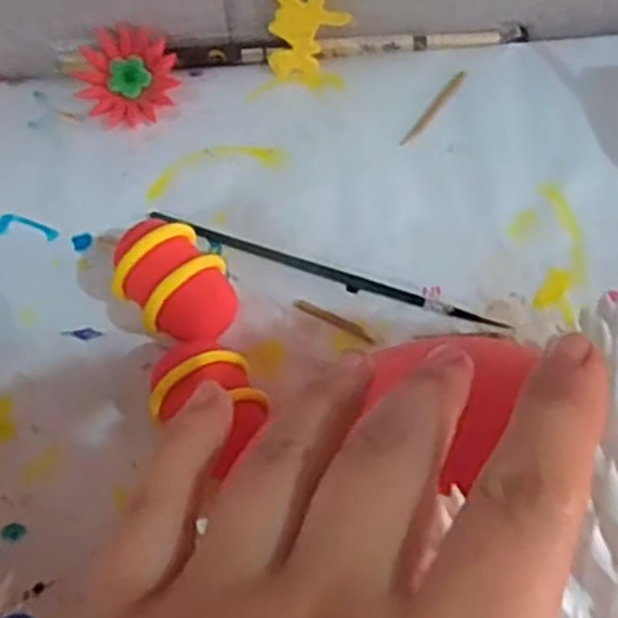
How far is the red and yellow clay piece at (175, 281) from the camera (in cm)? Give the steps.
Edge pixels: (112, 287), (234, 288)
Real span across the line of sight ≈ 4.9 cm
Apparent span = √((234 − 112)² + (288 − 287)²) = 122 px
Focal length ≈ 840 px
Distance from the camera = focal length × real span / apparent span = 840 × 4.9 / 122 = 33.7 cm
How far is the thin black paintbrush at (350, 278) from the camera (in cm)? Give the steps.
Edge pixels: (154, 218), (510, 328)
Real span across the line of sight ≈ 15.9 cm
Apparent span = √((510 − 154)² + (328 − 218)²) = 373 px
Distance from the camera = focal length × real span / apparent span = 840 × 15.9 / 373 = 35.8 cm
